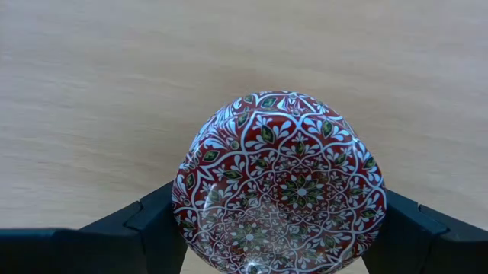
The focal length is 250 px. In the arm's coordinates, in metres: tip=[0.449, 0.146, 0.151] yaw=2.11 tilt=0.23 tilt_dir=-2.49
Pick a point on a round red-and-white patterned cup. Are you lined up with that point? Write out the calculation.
Round red-and-white patterned cup: pixel (280, 183)
Spot straight below the gripper: (269, 182)
Offset right in the picture ≈ 0.000 m
Offset up in the picture ≈ 0.012 m
Picture right, in the arm's axes = (cos(yaw), sin(yaw)) = (cos(2.11), sin(2.11)) = (-0.513, 0.858)
Picture up, in the arm's axes = (-sin(yaw), cos(yaw)) = (-0.858, -0.513)
Move = offset right × picture right + offset up × picture up = 0.000 × (-0.513, 0.858) + 0.012 × (-0.858, -0.513) = (-0.010, -0.006) m
Goal = tip + move = (0.449, 0.146) + (-0.010, -0.006) = (0.439, 0.140) m
Distance to move = √((-0.010)² + (-0.006)²) = 0.012 m
Lined up (within 0.02 m)? 0.012 < 0.02, so yes
